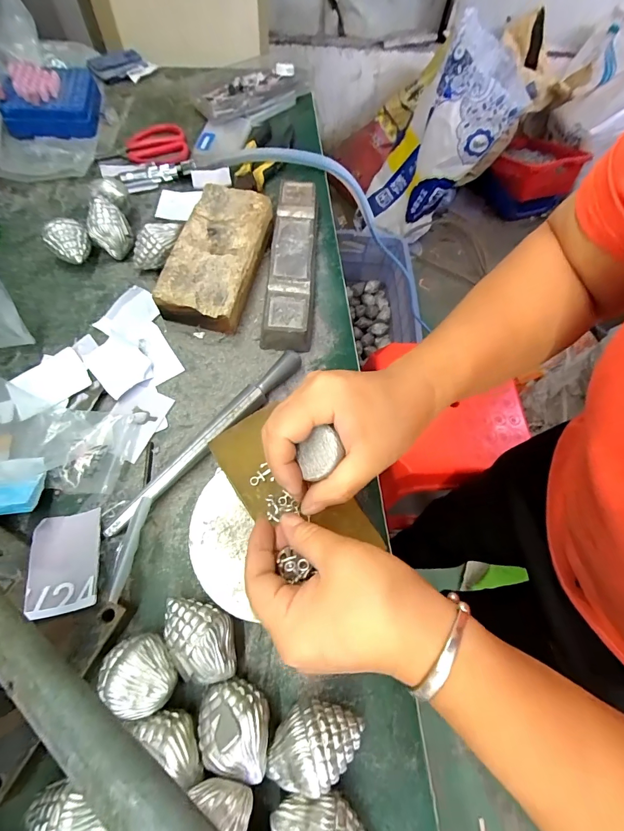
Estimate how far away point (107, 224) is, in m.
0.442
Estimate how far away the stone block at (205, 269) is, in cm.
45.0
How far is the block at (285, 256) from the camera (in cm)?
46.3
